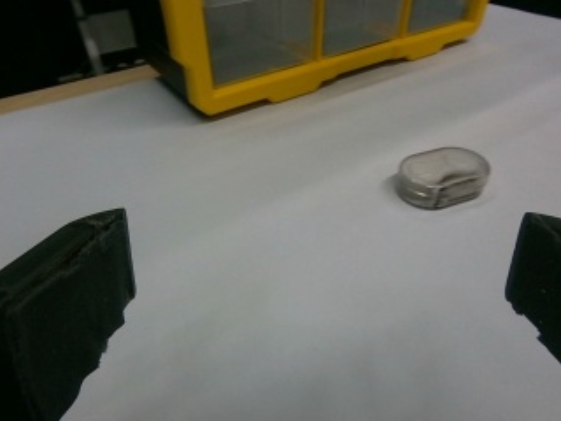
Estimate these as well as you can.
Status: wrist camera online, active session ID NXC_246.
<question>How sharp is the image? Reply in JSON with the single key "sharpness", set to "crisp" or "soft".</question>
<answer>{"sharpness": "soft"}</answer>
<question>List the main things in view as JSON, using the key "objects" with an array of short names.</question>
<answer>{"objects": ["yellow-framed organiser with clear drawers", "small clear oval case", "white tabletop", "two dark gripper fingers"]}</answer>
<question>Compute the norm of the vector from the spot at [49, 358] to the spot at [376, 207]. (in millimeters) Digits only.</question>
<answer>217</answer>
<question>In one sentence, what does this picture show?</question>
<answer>A robot gripper's two dark fingers are open over a white surface, with a small clear oval case to the right and a yellow-framed unit with clear fronts behind it.</answer>
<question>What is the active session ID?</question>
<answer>The active session ID is NXC_246.</answer>
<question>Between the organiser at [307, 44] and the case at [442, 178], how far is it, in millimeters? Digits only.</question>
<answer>199</answer>
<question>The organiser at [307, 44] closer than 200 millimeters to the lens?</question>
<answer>No</answer>
